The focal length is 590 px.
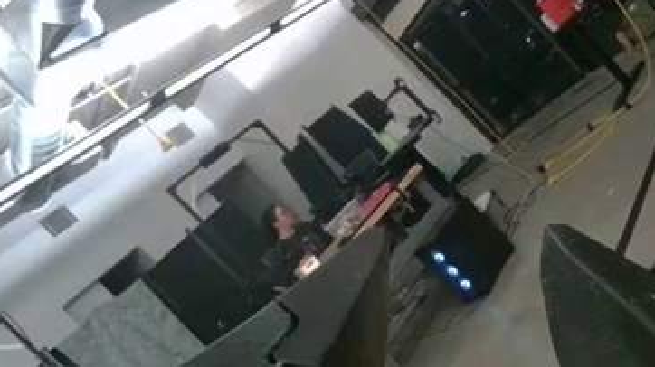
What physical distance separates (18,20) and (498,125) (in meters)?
3.55

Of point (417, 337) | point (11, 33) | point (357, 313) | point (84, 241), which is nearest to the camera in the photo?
point (357, 313)

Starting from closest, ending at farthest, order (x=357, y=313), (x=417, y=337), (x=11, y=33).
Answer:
(x=357, y=313) < (x=11, y=33) < (x=417, y=337)

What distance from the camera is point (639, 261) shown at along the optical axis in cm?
238.3

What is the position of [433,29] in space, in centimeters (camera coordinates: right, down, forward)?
(93.3, -135.0, 501.1)

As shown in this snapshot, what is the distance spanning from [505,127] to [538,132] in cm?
31.7

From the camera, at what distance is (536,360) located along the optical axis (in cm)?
256.5

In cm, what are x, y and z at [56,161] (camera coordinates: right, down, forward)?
(-172.7, -15.0, 410.7)

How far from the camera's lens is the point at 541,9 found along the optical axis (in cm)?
424.6

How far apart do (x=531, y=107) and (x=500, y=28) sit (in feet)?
2.40

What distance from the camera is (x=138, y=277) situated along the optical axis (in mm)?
4593

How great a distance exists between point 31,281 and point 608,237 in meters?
4.06

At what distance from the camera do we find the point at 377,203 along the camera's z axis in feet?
12.52

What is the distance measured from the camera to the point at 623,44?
421.6 centimetres

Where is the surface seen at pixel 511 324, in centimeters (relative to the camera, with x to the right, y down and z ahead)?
(98.3, 75.5, 305.8)

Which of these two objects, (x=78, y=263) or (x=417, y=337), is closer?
(x=417, y=337)

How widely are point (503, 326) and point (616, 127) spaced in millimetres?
1788

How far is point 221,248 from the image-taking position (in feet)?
13.72

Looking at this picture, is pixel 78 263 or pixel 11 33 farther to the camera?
pixel 78 263

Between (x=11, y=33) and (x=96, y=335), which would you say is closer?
(x=11, y=33)

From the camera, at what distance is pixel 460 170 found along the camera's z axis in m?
5.00

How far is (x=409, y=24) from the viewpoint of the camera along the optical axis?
5108mm

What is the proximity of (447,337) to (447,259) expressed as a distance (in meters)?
0.49
